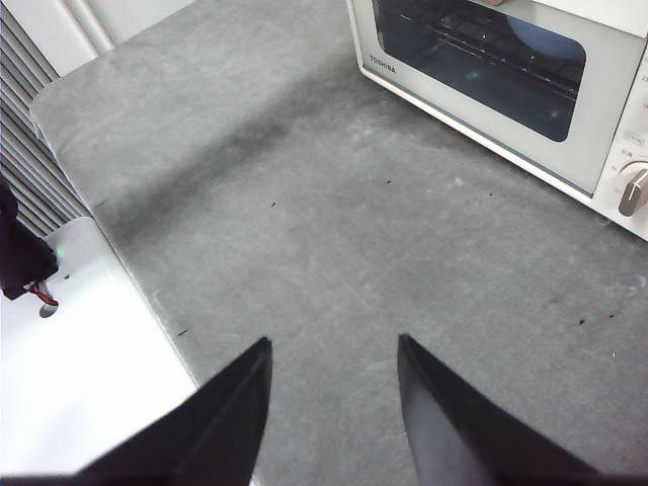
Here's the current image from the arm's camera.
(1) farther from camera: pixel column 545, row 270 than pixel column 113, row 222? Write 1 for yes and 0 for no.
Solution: 0
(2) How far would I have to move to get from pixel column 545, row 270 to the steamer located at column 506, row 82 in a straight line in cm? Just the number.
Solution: 15.5
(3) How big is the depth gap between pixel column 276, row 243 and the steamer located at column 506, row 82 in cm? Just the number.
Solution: 8.7
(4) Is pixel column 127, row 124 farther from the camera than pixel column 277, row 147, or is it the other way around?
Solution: pixel column 127, row 124
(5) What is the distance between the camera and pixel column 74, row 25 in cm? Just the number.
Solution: 132.3
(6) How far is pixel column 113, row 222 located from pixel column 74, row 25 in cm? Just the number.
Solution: 112.6
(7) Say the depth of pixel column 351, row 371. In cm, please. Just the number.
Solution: 36.0
